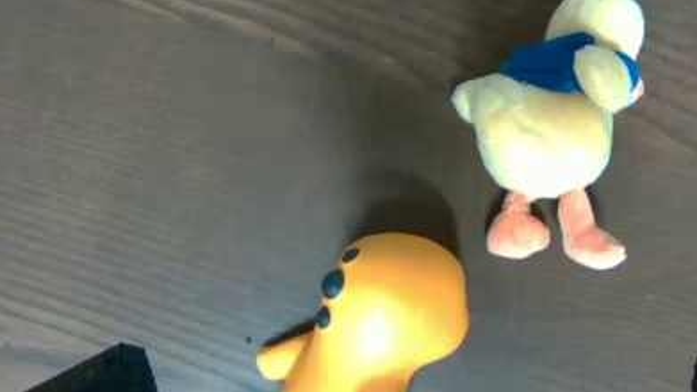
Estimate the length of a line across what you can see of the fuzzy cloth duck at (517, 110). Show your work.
Physical size: about 8.1 cm
Edges: (454, 104), (612, 121)
Size in the image = sqrt((612 - 454)^2 + (121 - 104)^2) = 159 px
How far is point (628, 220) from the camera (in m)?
0.32
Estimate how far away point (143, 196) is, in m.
0.30
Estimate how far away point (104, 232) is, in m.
0.30
